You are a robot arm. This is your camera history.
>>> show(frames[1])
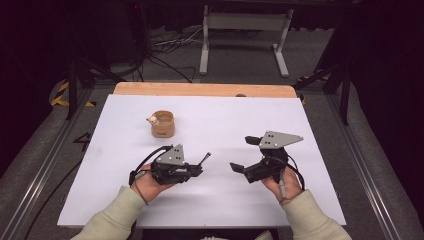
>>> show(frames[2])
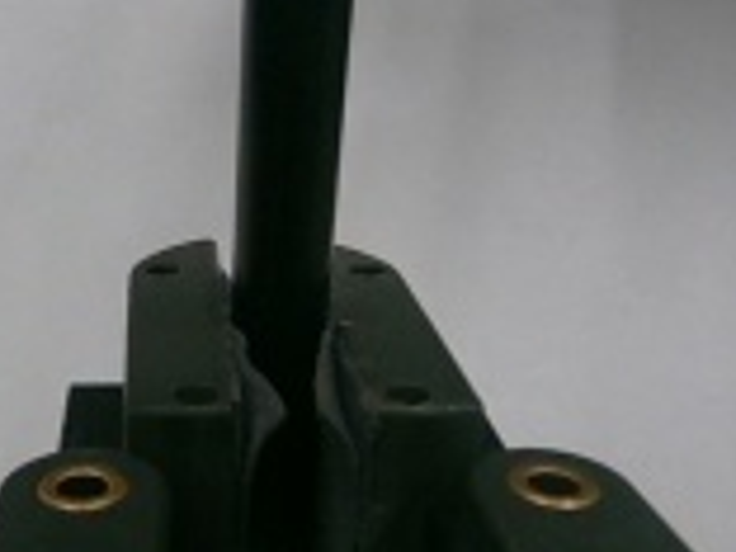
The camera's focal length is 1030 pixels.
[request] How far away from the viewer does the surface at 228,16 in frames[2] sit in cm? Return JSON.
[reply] {"estimate_cm": 28}
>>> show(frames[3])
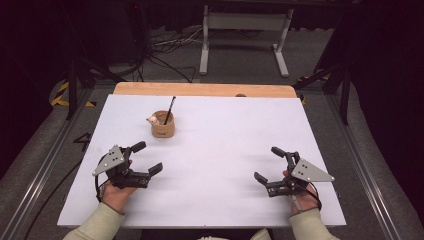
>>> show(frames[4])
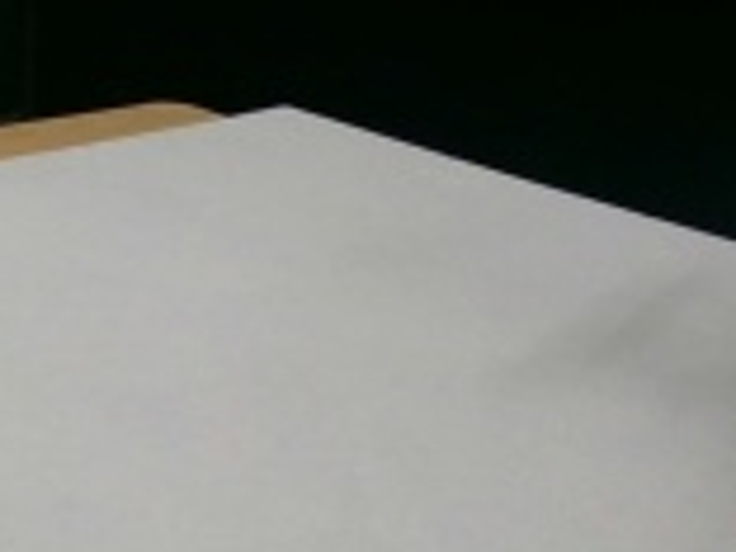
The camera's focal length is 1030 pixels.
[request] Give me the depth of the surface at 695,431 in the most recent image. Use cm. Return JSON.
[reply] {"estimate_cm": 38}
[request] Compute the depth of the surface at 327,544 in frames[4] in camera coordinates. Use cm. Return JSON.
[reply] {"estimate_cm": 27}
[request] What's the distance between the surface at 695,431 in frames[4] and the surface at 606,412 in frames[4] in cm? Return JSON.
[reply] {"estimate_cm": 3}
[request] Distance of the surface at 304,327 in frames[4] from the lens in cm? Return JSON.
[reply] {"estimate_cm": 39}
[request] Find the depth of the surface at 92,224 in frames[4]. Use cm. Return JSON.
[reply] {"estimate_cm": 45}
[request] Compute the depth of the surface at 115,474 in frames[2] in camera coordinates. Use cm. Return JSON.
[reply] {"estimate_cm": 7}
